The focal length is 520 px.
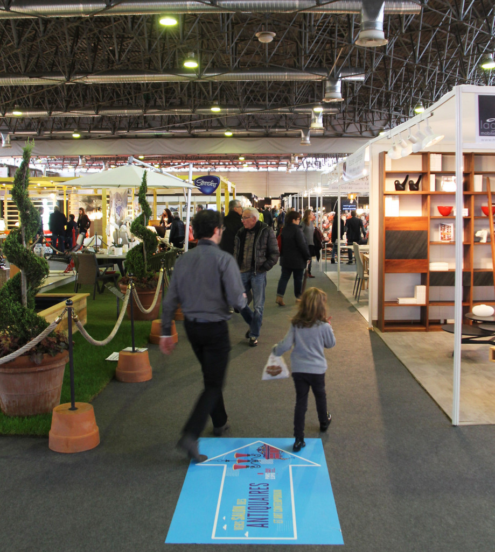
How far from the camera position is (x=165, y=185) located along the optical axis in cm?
893

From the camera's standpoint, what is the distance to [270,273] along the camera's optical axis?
14.5m

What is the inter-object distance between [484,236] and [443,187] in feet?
2.71

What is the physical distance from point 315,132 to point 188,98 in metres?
5.43

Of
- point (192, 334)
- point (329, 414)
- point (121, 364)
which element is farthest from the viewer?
point (121, 364)

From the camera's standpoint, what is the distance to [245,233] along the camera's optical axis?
6.19 meters

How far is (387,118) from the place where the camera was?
21.1 meters

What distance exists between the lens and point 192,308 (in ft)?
10.2

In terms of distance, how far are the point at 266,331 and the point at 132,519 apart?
4.44 meters

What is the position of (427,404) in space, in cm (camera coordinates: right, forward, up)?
(147, 424, -105)

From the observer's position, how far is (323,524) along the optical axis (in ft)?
8.46

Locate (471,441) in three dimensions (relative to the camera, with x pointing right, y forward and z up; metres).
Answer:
(1.53, 3.55, -1.13)

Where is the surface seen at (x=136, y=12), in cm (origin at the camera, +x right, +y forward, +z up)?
(-176, 820, 417)

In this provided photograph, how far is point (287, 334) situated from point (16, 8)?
7.64m

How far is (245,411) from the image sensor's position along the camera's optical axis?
4.09 m

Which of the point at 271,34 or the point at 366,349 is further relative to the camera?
the point at 271,34

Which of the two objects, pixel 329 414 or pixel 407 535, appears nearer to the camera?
pixel 407 535

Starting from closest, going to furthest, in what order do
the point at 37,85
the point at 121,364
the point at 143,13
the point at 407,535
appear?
the point at 407,535 → the point at 121,364 → the point at 143,13 → the point at 37,85

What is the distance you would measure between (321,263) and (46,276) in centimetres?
1292

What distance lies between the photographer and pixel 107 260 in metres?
10.2

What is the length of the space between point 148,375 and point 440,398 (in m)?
2.61

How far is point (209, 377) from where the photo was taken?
10.3 feet

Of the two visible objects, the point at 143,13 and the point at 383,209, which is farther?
the point at 143,13
